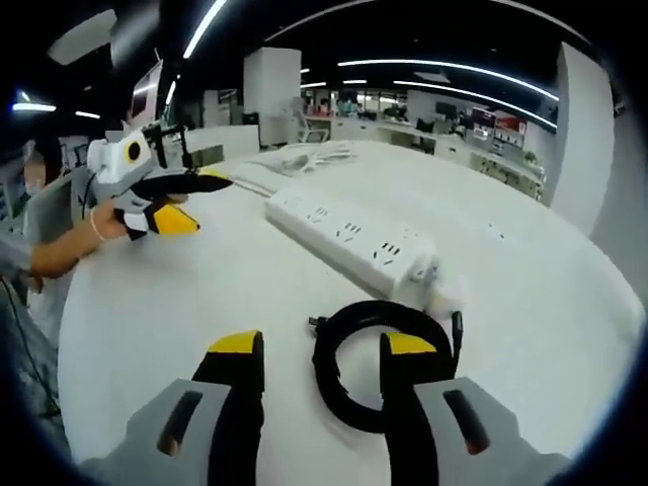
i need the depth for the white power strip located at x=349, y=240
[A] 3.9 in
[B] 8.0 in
B
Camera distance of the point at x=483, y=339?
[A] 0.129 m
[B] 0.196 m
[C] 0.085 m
A
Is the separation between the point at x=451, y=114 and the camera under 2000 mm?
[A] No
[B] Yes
A
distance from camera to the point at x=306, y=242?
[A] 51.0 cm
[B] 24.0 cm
B
